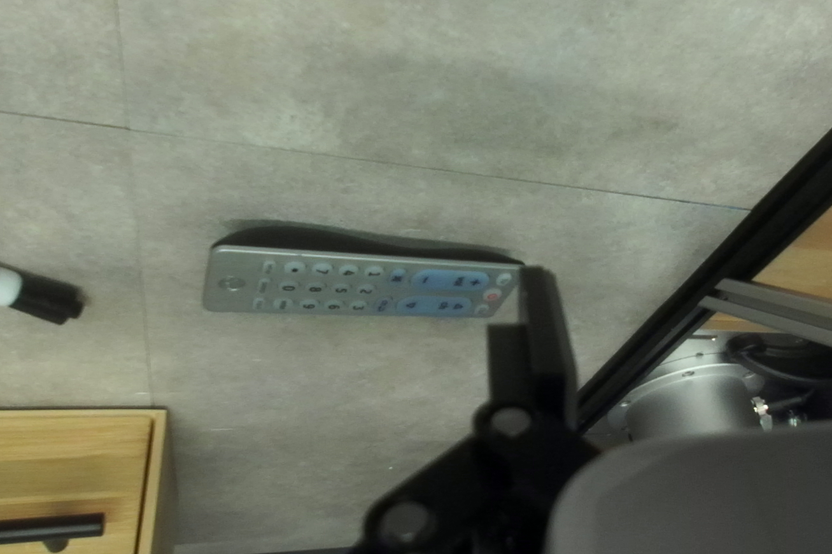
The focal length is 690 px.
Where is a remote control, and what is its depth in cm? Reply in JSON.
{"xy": [285, 269], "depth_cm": 30.3}
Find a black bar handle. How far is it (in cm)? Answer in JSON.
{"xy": [51, 529], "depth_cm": 35.8}
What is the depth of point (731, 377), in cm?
53.1
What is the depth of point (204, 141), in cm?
27.1
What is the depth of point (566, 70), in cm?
27.1
